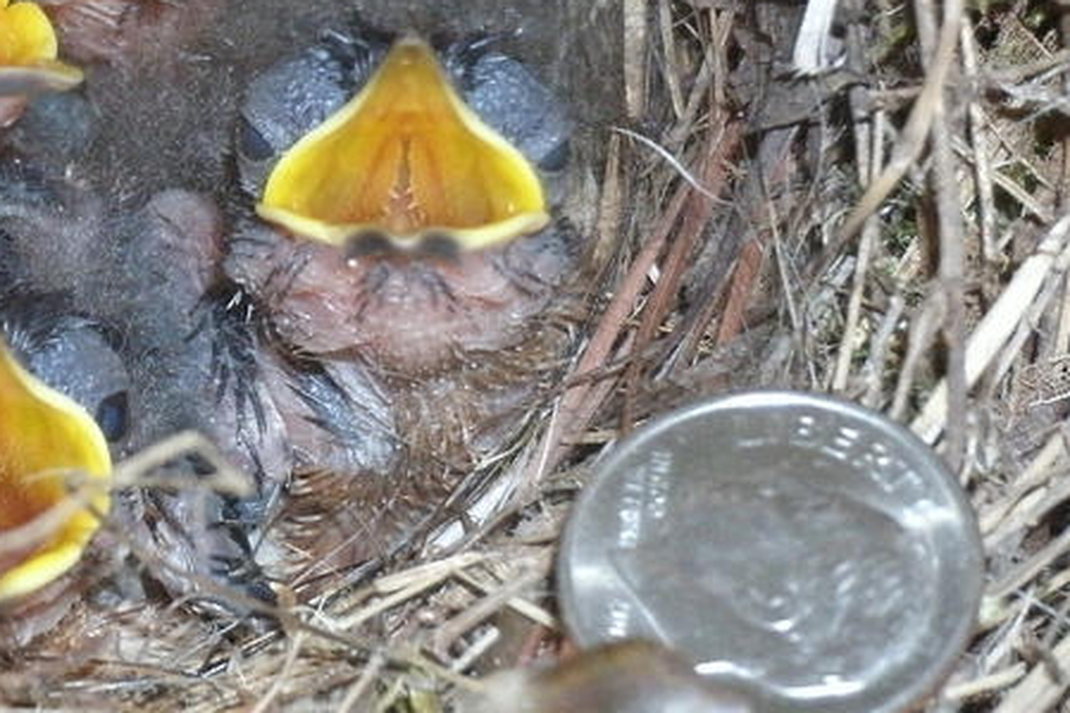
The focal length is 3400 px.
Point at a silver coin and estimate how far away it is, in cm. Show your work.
Pixel: (780, 559)
Edge pixels: (580, 499), (975, 616)
Span in the image = √((975 - 580)² + (616 - 499)²) = 412 px
Physical span ≈ 1.7 cm
Distance = focal length × physical span / span in the image = 3400 × 1.7 / 412 = 14.0 cm
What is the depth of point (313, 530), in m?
0.17
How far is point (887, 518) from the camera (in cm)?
14.2
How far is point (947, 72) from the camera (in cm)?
14.8
